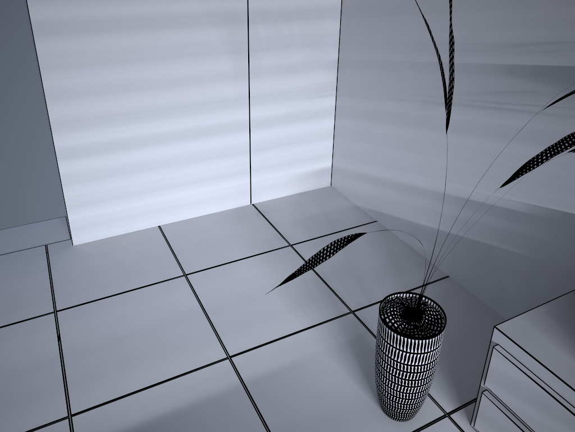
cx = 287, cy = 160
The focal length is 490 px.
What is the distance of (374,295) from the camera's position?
93.7 inches

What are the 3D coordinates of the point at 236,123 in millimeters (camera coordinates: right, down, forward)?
(-299, -220, 2912)

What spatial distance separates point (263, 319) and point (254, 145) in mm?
1140

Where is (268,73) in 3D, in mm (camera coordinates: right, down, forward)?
(-110, -507, 2890)

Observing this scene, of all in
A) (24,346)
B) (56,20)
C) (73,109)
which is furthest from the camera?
(73,109)

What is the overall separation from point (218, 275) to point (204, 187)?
2.13 ft

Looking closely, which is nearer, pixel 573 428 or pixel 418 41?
pixel 573 428

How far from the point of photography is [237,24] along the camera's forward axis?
8.83 ft

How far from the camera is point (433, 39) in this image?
4.29 ft

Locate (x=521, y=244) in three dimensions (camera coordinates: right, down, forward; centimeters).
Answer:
(99, 35, 209)

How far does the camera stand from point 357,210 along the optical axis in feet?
10.3

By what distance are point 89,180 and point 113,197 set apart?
6.6 inches

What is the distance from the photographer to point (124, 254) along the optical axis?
2654 mm

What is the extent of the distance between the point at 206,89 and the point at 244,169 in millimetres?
574

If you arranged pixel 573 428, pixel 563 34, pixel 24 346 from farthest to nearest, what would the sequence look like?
pixel 24 346
pixel 563 34
pixel 573 428

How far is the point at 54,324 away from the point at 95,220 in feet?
2.23

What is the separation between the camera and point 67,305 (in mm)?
2282

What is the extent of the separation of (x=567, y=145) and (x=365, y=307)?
4.03 feet

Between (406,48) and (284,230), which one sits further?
(284,230)

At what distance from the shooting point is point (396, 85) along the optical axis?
263 centimetres

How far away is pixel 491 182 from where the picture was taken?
2.18 metres

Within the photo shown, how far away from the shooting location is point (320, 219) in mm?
3023

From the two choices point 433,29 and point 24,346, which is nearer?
point 24,346
